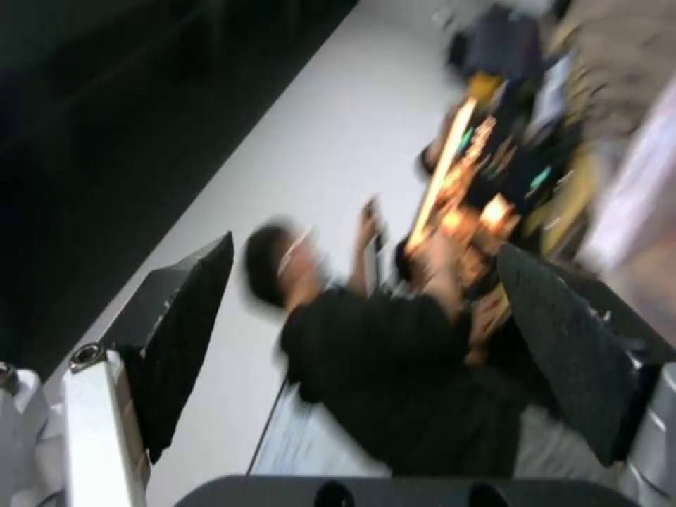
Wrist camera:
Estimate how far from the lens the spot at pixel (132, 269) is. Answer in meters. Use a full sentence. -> The spot at pixel (132, 269) is at a depth of 3.032 meters.
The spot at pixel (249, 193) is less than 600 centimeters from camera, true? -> yes
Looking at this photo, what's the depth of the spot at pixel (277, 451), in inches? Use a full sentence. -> From the viewpoint of this photo, the spot at pixel (277, 451) is 94.6 inches away.
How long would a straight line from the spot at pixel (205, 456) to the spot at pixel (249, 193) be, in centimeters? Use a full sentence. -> From the spot at pixel (205, 456) to the spot at pixel (249, 193) it is 186.7 centimeters.
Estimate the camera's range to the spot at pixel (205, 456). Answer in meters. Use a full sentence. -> Measured from the camera, the spot at pixel (205, 456) is 2.278 meters away.
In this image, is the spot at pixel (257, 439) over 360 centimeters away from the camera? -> no
